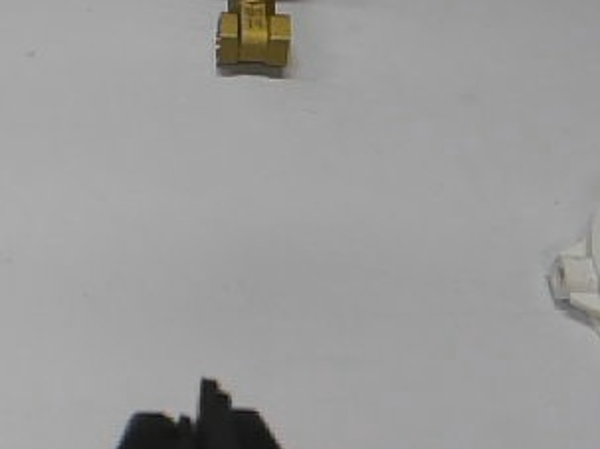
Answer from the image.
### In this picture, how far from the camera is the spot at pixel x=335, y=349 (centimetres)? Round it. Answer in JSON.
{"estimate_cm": 38}

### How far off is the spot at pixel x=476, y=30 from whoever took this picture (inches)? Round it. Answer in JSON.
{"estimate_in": 20}

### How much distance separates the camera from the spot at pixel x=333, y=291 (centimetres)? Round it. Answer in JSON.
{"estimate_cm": 40}

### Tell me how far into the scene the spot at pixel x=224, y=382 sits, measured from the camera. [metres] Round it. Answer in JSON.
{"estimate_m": 0.36}

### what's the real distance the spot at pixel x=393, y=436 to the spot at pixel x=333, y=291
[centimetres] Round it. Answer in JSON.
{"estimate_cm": 7}

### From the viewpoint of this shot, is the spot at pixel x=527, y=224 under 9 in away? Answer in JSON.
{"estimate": false}

